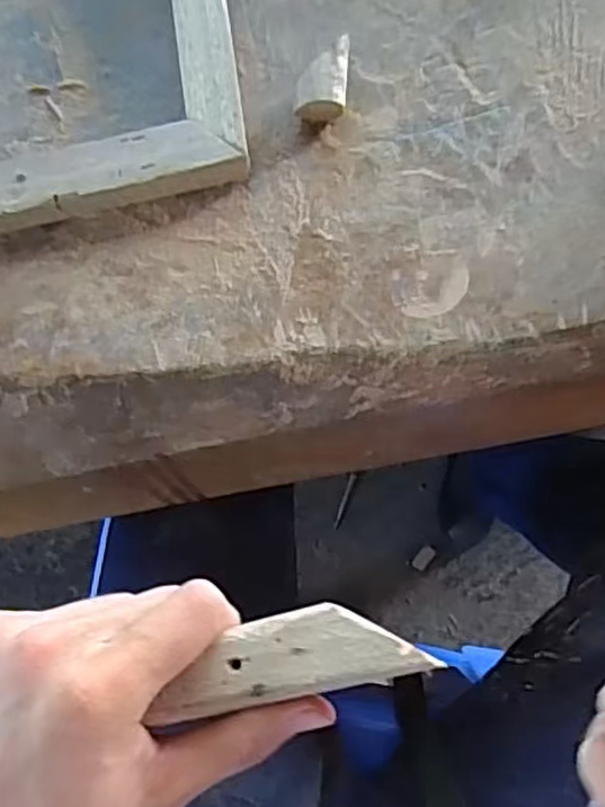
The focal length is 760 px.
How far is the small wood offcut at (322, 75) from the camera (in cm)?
35.0
